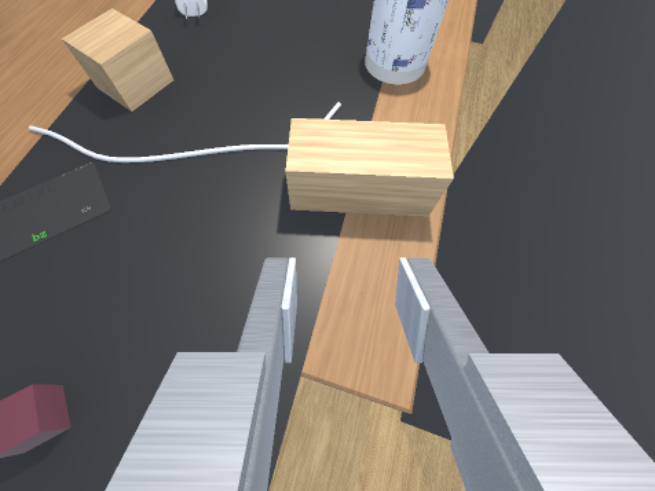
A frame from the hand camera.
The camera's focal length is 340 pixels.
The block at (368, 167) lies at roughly 0.217 m from the camera.
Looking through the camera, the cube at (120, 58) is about 0.258 m away.
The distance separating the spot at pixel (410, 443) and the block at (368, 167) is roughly 1.048 m.
